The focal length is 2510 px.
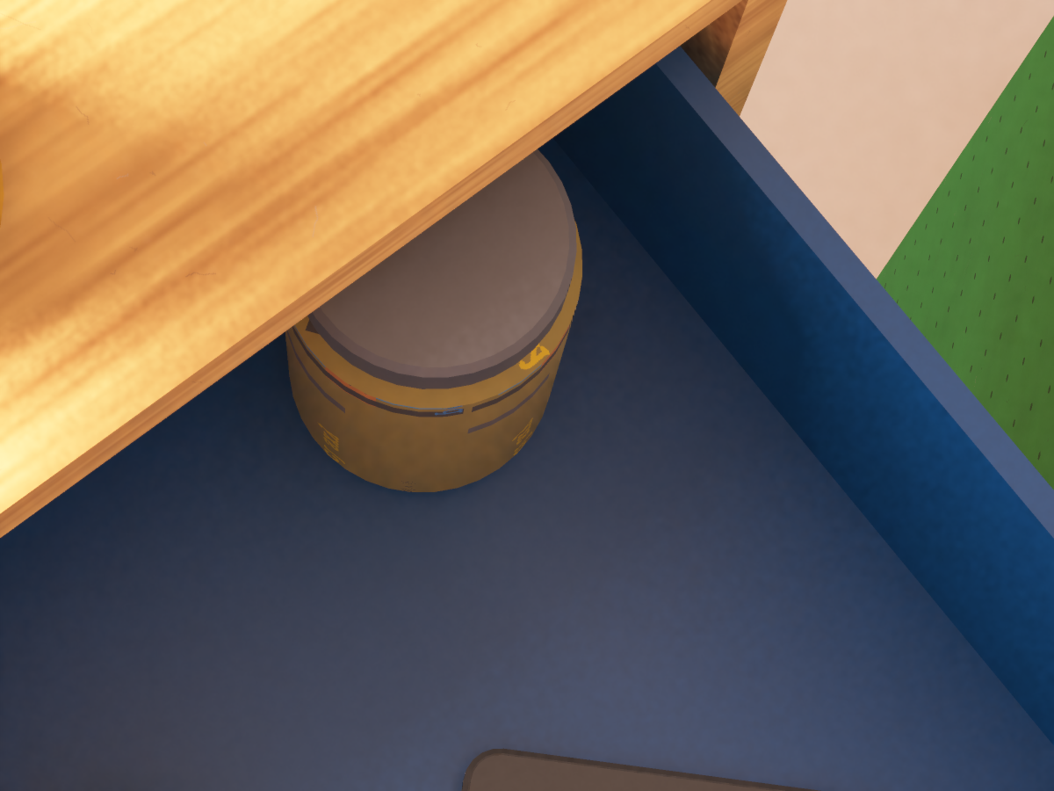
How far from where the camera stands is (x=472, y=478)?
2.333 feet

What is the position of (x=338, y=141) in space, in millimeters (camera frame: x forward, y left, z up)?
(576, 43, 58)

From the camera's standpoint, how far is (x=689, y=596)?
718 mm

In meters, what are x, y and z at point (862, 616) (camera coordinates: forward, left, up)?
(0.720, -0.096, -0.063)

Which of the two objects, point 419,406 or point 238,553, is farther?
point 238,553

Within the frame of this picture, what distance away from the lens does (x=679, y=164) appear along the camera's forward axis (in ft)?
2.200

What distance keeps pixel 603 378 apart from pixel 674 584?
64 millimetres

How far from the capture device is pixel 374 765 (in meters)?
0.700

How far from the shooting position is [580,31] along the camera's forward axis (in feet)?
1.926

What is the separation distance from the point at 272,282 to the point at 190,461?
0.534ft

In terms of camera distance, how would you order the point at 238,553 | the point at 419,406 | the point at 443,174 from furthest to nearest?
the point at 238,553 > the point at 419,406 > the point at 443,174

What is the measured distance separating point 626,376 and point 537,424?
0.032 m

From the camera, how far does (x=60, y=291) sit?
0.563 m

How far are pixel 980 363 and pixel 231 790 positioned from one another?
0.514 meters

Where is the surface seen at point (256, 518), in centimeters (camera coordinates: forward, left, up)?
(71.5, 7.7, -3.5)

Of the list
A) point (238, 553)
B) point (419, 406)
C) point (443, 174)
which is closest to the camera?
point (443, 174)

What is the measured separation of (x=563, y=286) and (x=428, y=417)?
0.166 feet

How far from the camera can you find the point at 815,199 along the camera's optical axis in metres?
2.134

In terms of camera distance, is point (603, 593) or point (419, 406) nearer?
point (419, 406)

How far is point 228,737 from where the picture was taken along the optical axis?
69.9cm

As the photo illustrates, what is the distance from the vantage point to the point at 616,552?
0.720m

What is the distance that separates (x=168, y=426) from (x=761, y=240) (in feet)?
0.604
